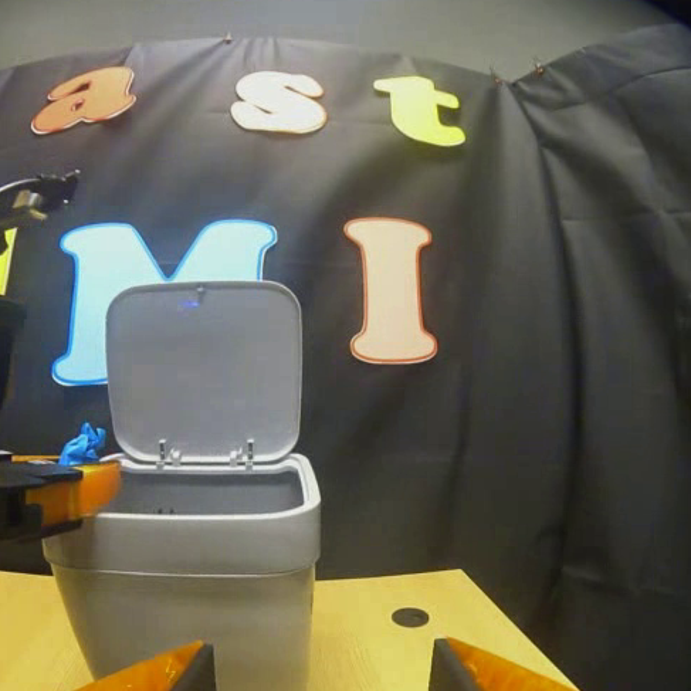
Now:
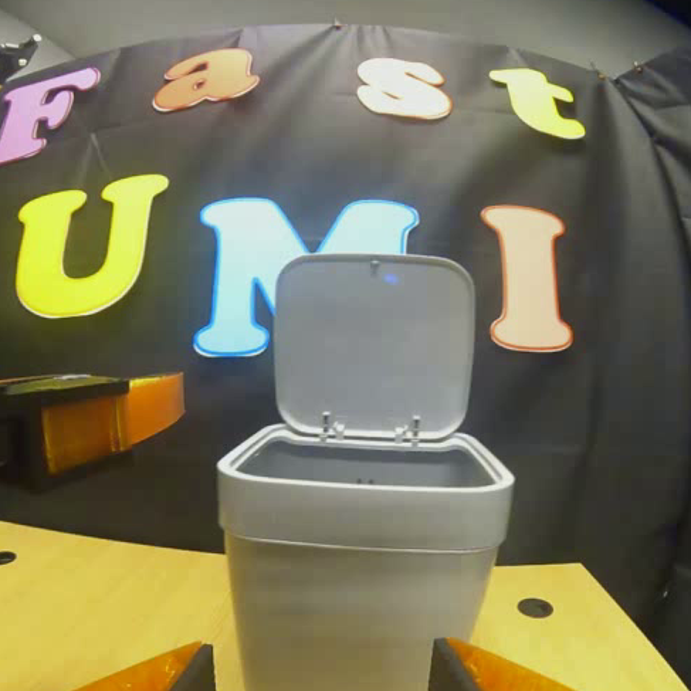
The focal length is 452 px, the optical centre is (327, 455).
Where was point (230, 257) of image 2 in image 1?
[87, 284]
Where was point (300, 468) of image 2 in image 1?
[137, 496]
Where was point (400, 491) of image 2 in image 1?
[194, 523]
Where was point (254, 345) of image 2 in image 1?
[113, 371]
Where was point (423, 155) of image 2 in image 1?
[291, 170]
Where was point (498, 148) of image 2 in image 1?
[371, 159]
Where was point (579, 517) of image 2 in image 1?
[456, 523]
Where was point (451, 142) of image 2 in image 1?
[322, 156]
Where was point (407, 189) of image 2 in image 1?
[271, 206]
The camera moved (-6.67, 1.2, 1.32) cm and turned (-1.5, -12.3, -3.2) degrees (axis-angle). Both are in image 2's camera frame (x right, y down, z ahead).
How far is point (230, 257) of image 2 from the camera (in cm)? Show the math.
Match in image 1: (87, 284)
Lens distortion: too large to triangulate
Depth: about 62.4 cm
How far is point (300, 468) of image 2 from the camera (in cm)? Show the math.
Match in image 1: (137, 496)
Lens distortion: too large to triangulate
Depth: about 44.7 cm
